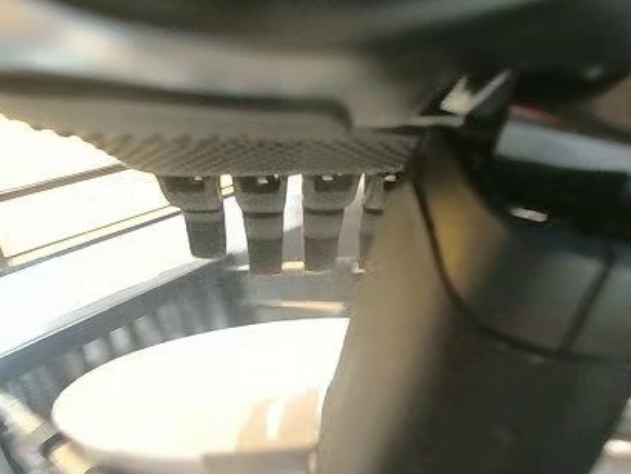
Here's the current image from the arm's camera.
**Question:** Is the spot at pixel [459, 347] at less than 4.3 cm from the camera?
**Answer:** No.

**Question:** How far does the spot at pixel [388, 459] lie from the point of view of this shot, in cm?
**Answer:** 6.5 cm.

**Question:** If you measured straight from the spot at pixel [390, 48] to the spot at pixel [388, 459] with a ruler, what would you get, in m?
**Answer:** 0.054 m.

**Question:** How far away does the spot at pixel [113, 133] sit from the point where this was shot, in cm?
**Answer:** 6.6 cm.

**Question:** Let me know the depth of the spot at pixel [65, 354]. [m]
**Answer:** 0.372 m.

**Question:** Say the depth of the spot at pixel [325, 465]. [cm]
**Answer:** 7.9 cm.

